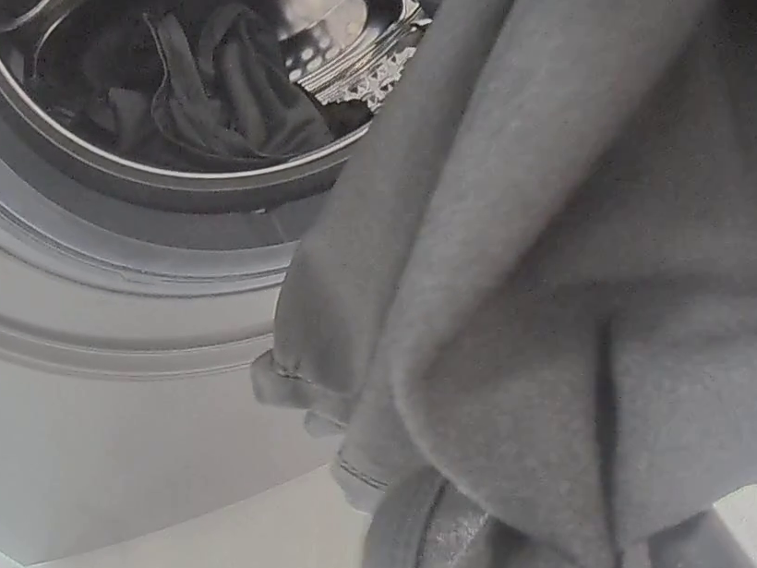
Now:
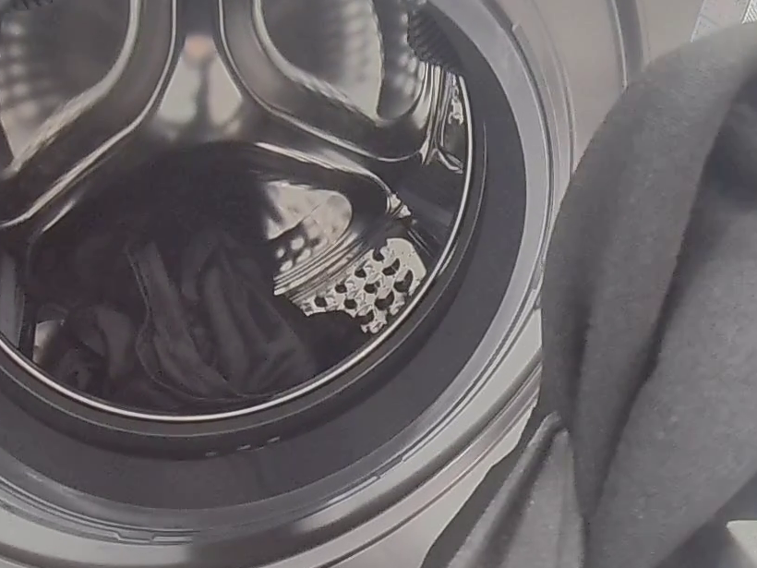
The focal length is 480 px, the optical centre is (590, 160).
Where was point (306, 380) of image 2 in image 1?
[324, 146]
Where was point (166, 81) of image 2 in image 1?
out of view
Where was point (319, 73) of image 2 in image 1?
out of view
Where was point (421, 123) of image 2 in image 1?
out of view
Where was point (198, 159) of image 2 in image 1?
out of view
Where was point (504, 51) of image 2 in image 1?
out of view
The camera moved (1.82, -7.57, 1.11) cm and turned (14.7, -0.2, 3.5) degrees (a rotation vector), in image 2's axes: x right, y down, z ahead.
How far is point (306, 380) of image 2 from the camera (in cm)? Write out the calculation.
Same point in image 1: (324, 146)
Lens distortion: too large to triangulate
Depth ≈ 29.4 cm
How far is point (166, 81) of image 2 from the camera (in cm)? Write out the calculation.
Same point in image 1: out of view, so can't triangulate
Depth ≈ 30.4 cm
